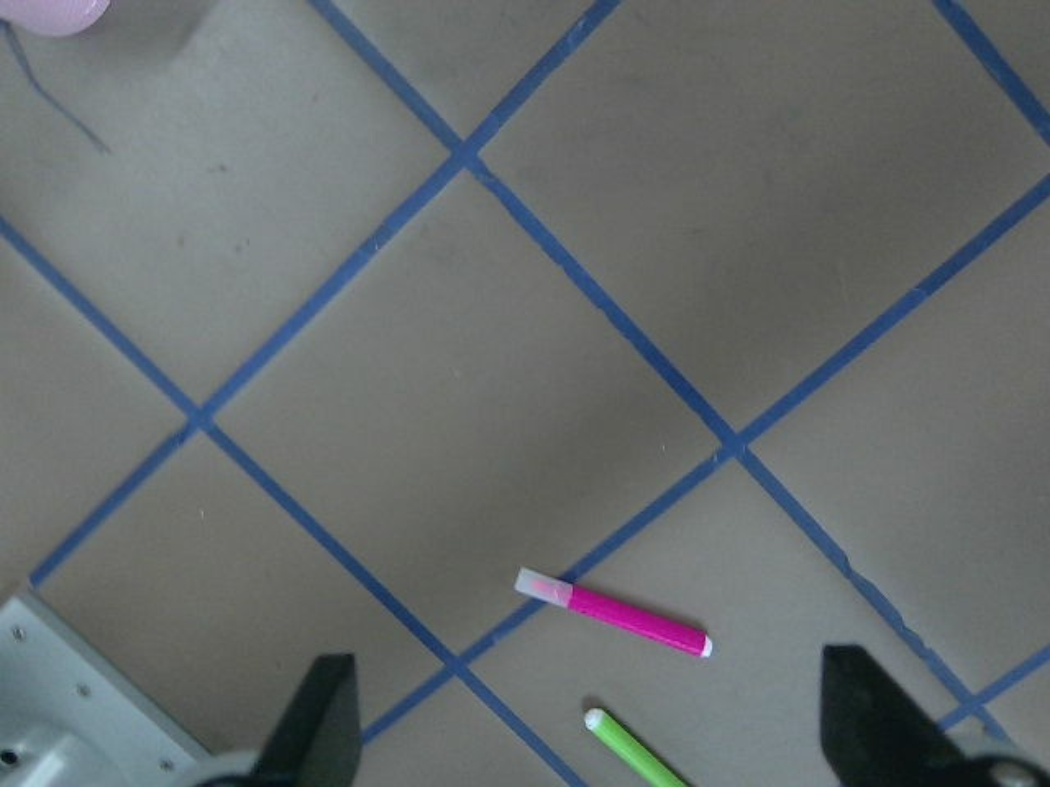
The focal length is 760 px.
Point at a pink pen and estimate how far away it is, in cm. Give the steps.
Pixel: (676, 635)
Endpoints: (516, 578), (711, 648)
Apparent size = √((711 - 516)² + (648 - 578)²) = 207 px
Actual size ≈ 13.3 cm
Distance = focal length × actual size / apparent size = 760 × 13.3 / 207 = 48.8 cm
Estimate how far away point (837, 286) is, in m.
0.441
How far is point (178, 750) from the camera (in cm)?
54.5
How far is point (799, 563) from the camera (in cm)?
48.2
